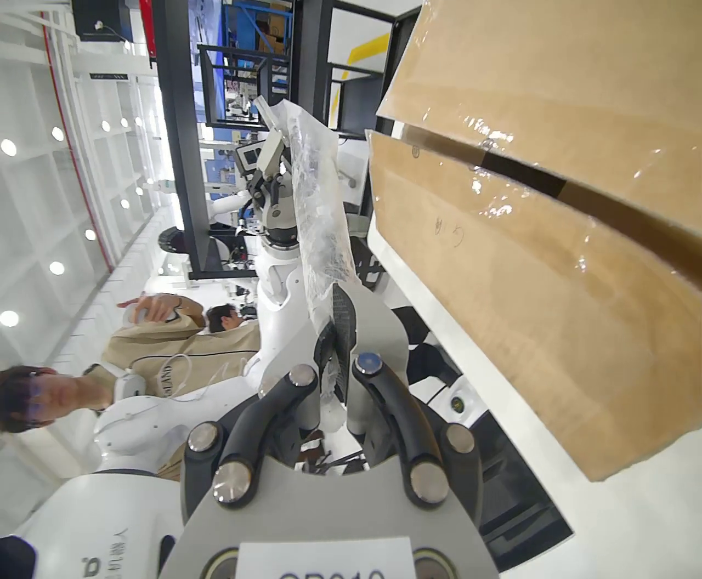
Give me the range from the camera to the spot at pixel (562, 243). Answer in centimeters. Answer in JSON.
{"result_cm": 13.2}
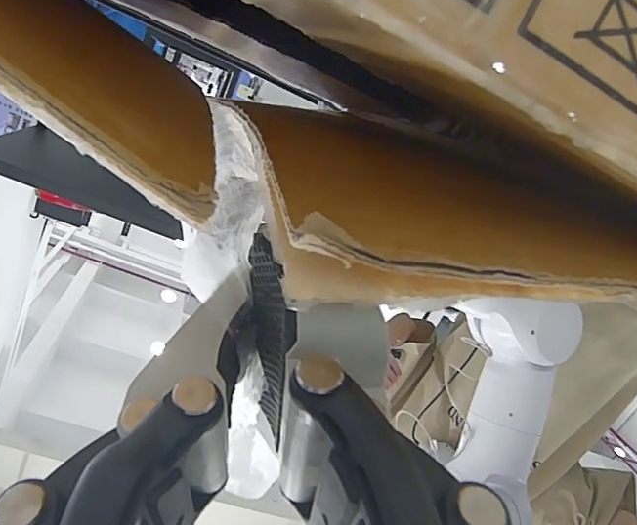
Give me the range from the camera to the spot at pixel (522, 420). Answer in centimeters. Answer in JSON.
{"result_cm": 59.4}
